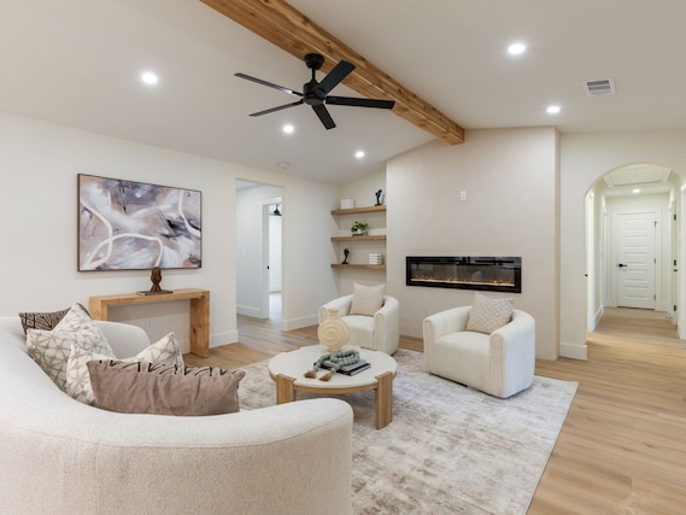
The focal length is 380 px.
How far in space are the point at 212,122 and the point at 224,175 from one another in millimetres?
1152

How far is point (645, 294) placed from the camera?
798cm

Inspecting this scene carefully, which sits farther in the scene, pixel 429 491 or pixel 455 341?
pixel 455 341

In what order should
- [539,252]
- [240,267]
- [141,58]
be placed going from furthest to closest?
1. [240,267]
2. [539,252]
3. [141,58]

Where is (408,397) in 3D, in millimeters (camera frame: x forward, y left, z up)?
(3240, -555, -1199)

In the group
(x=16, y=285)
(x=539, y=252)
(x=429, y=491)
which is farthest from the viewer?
(x=539, y=252)

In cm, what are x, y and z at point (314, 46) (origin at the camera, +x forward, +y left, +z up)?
(261, 20, 147)

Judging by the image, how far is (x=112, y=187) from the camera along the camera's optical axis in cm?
389

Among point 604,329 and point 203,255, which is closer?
point 203,255

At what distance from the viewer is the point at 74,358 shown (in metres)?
1.36

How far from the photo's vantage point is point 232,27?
261 cm

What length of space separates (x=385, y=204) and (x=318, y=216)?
46.4 inches

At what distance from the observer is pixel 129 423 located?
2.77ft

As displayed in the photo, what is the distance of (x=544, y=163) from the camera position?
4.44 meters

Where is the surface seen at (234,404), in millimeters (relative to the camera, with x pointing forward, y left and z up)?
(1106, 323, -437)

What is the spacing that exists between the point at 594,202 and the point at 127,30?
6.93m

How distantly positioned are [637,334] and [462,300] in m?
2.92

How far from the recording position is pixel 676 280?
6.68m

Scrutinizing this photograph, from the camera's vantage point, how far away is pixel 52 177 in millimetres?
3496

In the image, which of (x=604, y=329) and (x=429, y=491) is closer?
(x=429, y=491)

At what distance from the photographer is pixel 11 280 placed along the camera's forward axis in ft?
10.7

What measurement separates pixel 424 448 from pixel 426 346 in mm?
1425

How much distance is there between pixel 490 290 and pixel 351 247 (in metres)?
2.71
